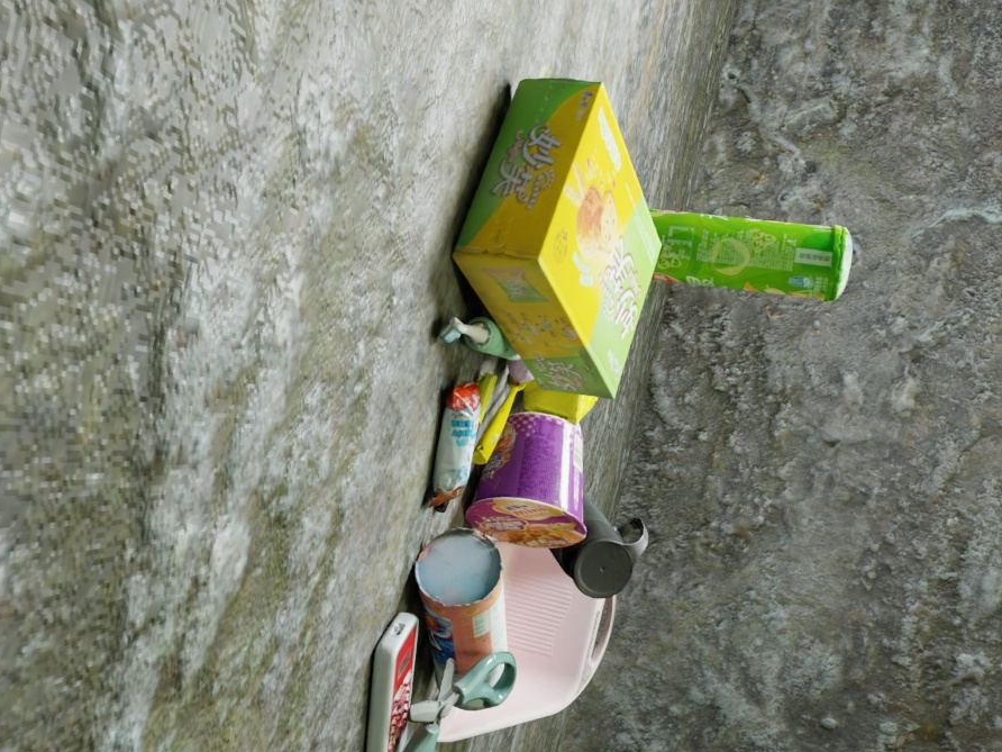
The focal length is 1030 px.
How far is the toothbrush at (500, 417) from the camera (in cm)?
91.5
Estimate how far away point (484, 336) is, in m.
0.790
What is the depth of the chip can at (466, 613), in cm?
87.5
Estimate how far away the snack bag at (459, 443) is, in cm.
78.4
